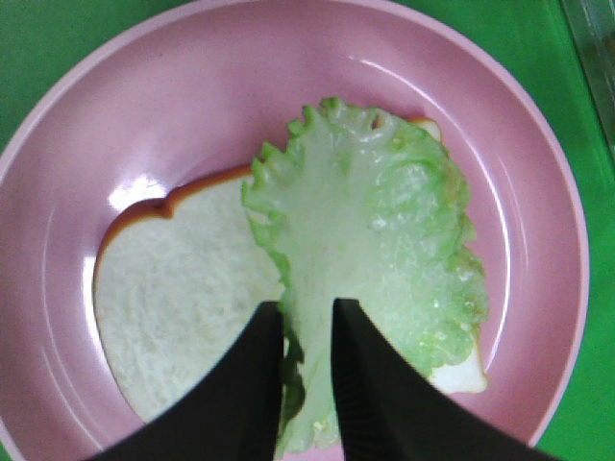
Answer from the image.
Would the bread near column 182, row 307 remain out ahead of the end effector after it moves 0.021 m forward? Yes.
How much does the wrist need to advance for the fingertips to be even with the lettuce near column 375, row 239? About 3.1 cm.
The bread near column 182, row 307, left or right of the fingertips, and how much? Left by 4.1 cm.
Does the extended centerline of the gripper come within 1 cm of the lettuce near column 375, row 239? No.
